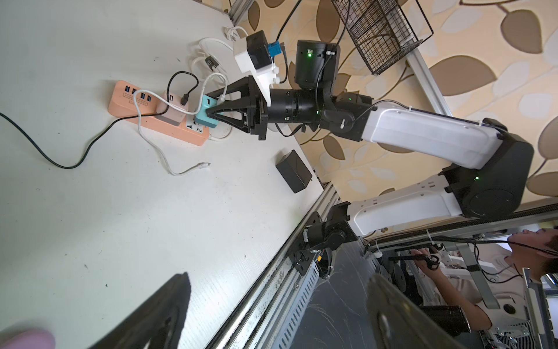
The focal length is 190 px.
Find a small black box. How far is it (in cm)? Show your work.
Position in the image: (293, 170)
Endpoints: (284, 156), (305, 187)
Apparent size = sqrt((305 - 284)^2 + (187 - 156)^2) = 37 px
Actual size ≈ 10.4 cm
Depth = focal length * actual size / apparent size = 190 * 10.4 / 37 = 53.4 cm
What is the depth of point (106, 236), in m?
0.26
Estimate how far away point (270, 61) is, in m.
0.28
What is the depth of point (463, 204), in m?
0.31
